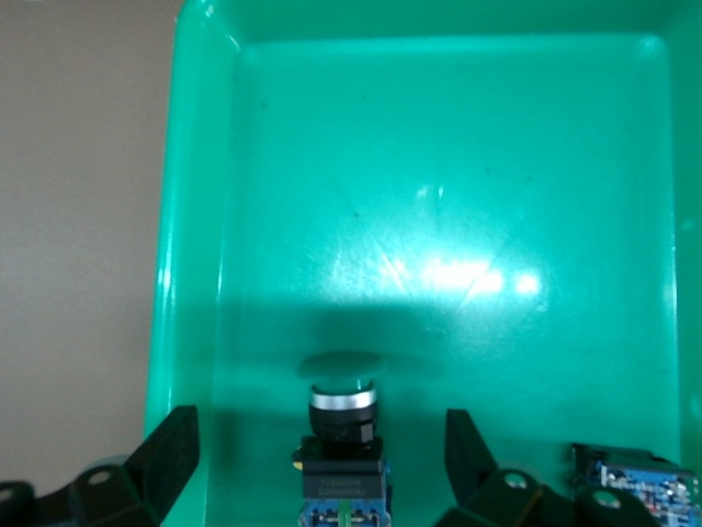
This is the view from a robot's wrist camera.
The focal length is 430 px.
From where this photo was taken, how far away is point <269, 448>? Answer: 201 mm
From where this photo was taken, how far away is the green-capped button at pixel <342, 434>? Answer: 169 mm
From where this photo was taken, how far away is point <65, 245>? Answer: 222 mm
From where this photo was taken, how far away is point <121, 253>? Answer: 218 mm
From where this photo was taken, how far away is point <133, 299>? Answer: 215 mm
From where this photo was taken, how far away is point <521, 60>? Answer: 207 mm
Depth estimate for point <257, 430>, please. Answer: 203 mm
